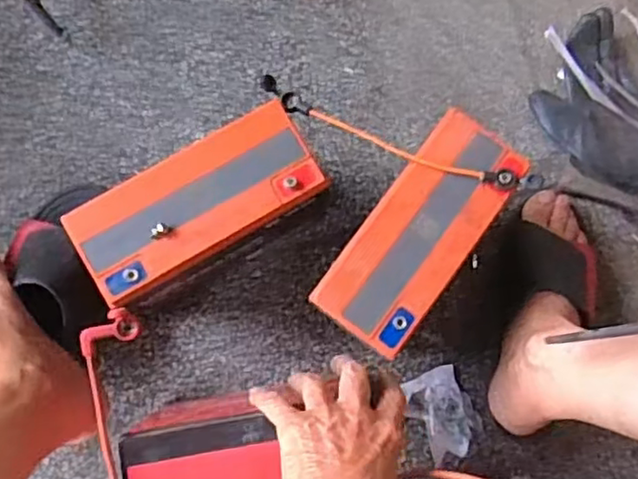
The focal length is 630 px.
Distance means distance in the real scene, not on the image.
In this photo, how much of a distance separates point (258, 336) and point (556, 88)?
0.402 m

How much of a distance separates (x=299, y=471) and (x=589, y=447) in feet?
1.230

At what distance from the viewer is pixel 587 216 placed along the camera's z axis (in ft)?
2.146

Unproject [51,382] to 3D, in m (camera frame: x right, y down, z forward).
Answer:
(-0.204, 0.109, 0.492)

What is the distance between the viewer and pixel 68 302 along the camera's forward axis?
0.562 m

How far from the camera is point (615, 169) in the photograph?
2.121 ft

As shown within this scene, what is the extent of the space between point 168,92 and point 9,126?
16.0 centimetres

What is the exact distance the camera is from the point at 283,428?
0.415 meters

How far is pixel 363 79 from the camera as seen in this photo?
2.178ft

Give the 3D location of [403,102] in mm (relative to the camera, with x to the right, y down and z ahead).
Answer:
(88, -143, 660)

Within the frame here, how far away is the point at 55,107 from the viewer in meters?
0.650

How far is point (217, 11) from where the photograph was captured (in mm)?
669

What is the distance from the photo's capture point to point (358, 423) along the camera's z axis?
41.0 cm

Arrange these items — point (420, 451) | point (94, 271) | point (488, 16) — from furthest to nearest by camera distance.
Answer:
point (488, 16), point (420, 451), point (94, 271)

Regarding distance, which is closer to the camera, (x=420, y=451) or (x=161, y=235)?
(x=161, y=235)

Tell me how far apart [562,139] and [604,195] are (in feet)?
0.243

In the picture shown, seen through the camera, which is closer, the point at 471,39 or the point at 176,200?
the point at 176,200

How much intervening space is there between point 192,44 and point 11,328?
32.9 cm

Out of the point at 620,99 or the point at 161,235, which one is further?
the point at 620,99

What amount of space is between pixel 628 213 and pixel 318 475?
0.456 metres

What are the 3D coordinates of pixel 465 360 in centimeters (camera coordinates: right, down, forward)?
(14.7, 12.1, 62.9)

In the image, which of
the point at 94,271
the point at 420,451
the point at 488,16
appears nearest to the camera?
the point at 94,271

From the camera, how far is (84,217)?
0.461 meters
